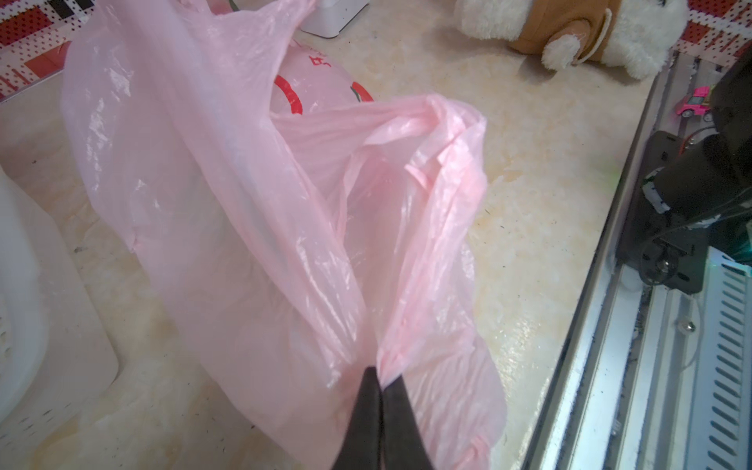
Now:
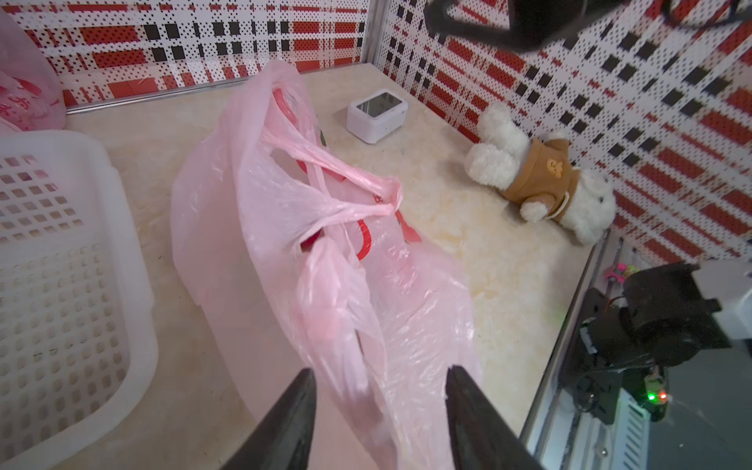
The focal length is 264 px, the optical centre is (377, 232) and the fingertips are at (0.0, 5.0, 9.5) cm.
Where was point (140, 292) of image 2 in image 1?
[17, 262]
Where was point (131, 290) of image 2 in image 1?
[9, 265]
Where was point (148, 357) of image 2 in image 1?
[32, 330]
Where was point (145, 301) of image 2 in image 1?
[25, 271]
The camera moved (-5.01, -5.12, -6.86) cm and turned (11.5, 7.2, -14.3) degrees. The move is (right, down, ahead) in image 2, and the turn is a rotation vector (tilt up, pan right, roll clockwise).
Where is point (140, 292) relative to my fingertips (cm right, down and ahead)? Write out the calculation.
Same point in image 1: (17, 262)
Lens distortion: small
Without the rotation = (17, 262) rotated by (-11.5, -7.2, 14.3) degrees = (-105, 212)
Parallax in x = -105 - 140 = -245 px
Pixels from centre = -105 - 377 = -482 px
Depth = (focal length * move right - pixels from centre * move ahead) / parallax = (264 * (-5.01) - (-482) * (-6.86)) / (-245) = (-1322.64 - 3306.52) / (-245) = -4629.16 / (-245) = 18.9 cm
Right of the camera: about -17.1 cm
Down from the camera: about 4.1 cm
Offset = (right, down, depth) - fingertips = (-17.1, 4.1, 18.9) - (0.0, 5.0, 9.5) = (-17.1, -0.9, 9.4) cm
If I closed now, would that point be between the fingertips? no
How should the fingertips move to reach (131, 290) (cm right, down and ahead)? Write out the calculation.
Same point in image 1: (9, 265)
Lens distortion: small
Without the rotation = (9, 265) rotated by (-11.5, -7.2, 14.3) degrees = (-118, 213)
Parallax in x = -118 - 131 = -249 px
Pixels from centre = -118 - 377 = -495 px
Depth = (focal length * move right - pixels from centre * move ahead) / parallax = (264 * (-5.01) - (-495) * (-6.86)) / (-249) = (-1322.64 - 3395.7) / (-249) = -4718.34 / (-249) = 18.9 cm
Right of the camera: about -17.7 cm
Down from the camera: about 3.9 cm
Offset = (right, down, depth) - fingertips = (-17.7, 3.9, 18.9) - (0.0, 5.0, 9.5) = (-17.7, -1.1, 9.4) cm
If I closed now, would that point be between the fingertips? no
